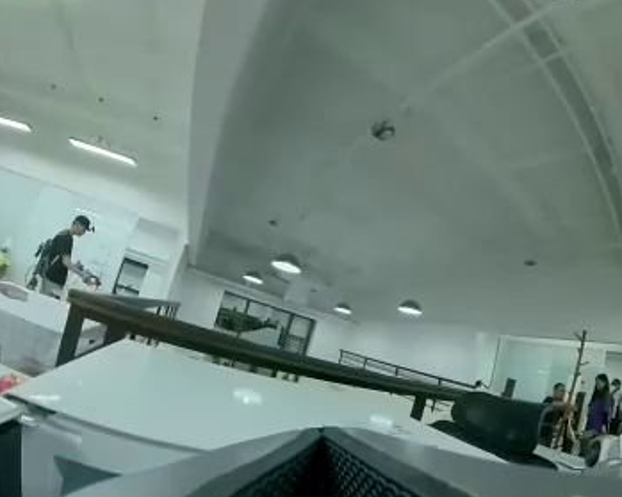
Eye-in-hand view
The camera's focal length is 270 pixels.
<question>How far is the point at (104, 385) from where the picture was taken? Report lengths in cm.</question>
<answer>The distance from the camera to the point at (104, 385) is 15.1 centimeters.</answer>
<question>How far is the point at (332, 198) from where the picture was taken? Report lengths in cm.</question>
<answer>The distance from the camera to the point at (332, 198) is 430.5 centimeters.</answer>
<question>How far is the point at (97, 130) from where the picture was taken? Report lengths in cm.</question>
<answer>The distance from the camera to the point at (97, 130) is 396.9 centimeters.</answer>
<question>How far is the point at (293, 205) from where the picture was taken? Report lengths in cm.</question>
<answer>The distance from the camera to the point at (293, 205) is 466.4 centimeters.</answer>
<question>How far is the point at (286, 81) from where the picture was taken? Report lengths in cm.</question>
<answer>The distance from the camera to the point at (286, 81) is 267.8 centimeters.</answer>
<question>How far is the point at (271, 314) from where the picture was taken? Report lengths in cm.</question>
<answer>The distance from the camera to the point at (271, 314) is 602.7 centimeters.</answer>
